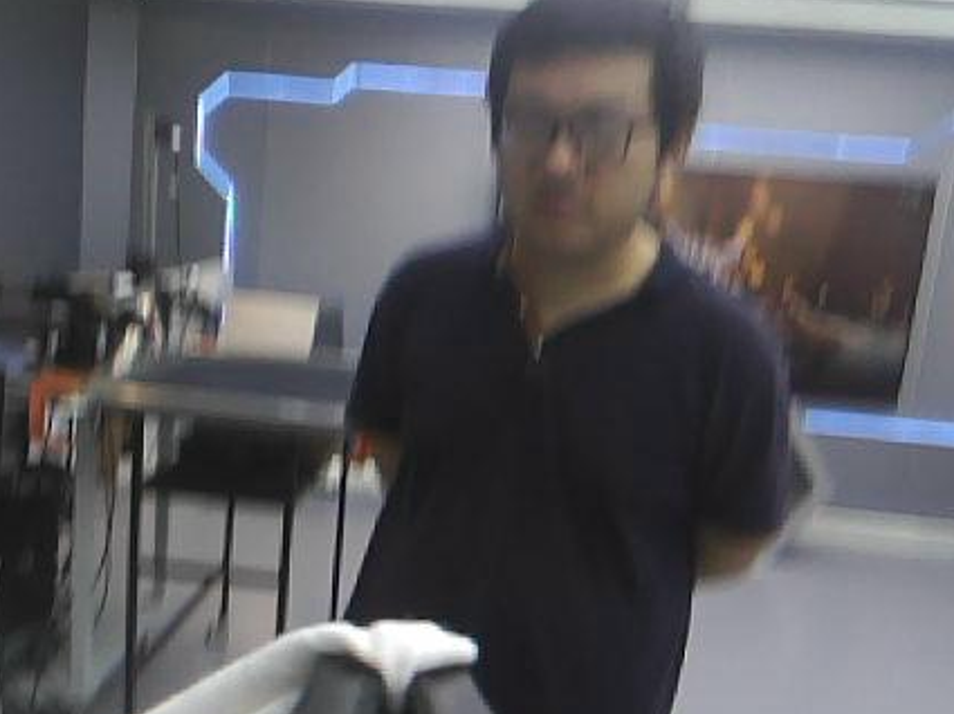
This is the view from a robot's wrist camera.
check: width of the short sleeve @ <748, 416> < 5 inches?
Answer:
yes
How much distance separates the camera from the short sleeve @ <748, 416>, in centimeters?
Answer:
97.3 centimeters
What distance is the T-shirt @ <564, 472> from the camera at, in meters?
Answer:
1.009 meters
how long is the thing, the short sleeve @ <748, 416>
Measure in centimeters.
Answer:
19.0 centimeters
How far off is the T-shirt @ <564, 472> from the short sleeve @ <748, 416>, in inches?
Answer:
6.5 inches
